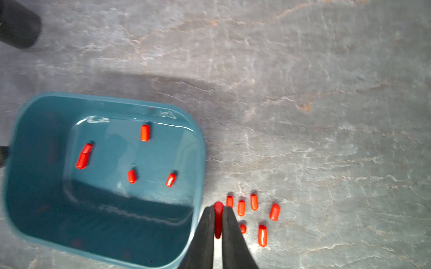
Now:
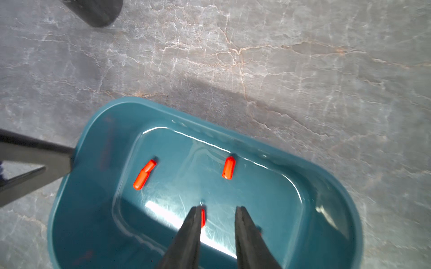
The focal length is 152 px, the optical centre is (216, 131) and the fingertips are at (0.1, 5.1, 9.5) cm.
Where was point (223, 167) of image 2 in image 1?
[140, 133]
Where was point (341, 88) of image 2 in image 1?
[218, 50]
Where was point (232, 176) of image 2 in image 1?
[148, 138]
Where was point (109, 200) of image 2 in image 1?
[59, 184]
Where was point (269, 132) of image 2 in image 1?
[171, 98]
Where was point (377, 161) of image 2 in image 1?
[250, 99]
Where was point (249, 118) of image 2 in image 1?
[155, 92]
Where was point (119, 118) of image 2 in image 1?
[45, 114]
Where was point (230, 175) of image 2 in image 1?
[146, 137]
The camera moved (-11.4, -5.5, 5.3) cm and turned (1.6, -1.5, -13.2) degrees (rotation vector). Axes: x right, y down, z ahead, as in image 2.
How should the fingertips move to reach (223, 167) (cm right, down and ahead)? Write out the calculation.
Match in image 1: (140, 133)
Lens distortion: small
Without the rotation = (140, 133) rotated by (-1.6, 1.5, 13.2) degrees = (146, 120)
Disparity in x = 146 - 223 = -77 px
Pixels from centre = 146 - 216 = -70 px
Depth = (focal length × move right - pixels from centre × move ahead) / disparity = (152 × (-11.4) - (-70) × 5.3) / (-77) = (-1732.8 - (-371)) / (-77) = -1361.8 / (-77) = 17.7 cm
Right of the camera ≈ 0.8 cm
Down from the camera ≈ 3.9 cm
Offset = (right, down, depth) - fingertips = (0.8, 3.9, 17.7) - (0.1, 5.1, 9.5) = (0.7, -1.2, 8.2) cm
If I closed now, would that point be between the fingertips? no
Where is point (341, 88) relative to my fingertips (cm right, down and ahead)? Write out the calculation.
Match in image 1: (218, 50)
Lens distortion: small
Without the rotation = (218, 50) rotated by (-1.6, 1.5, 13.2) degrees = (240, 58)
Disparity in x = 240 - 341 = -101 px
Pixels from centre = 240 - 216 = 24 px
Depth = (focal length × move right - pixels from centre × move ahead) / disparity = (152 × (-11.4) - 24 × 5.3) / (-101) = (-1732.8 - 127.2) / (-101) = -1860 / (-101) = 18.4 cm
Right of the camera ≈ 15.3 cm
Down from the camera ≈ -4.9 cm
Offset = (right, down, depth) - fingertips = (15.3, -4.9, 18.4) - (0.1, 5.1, 9.5) = (15.2, -10.0, 8.9) cm
If I closed now, would that point be between the fingertips? no
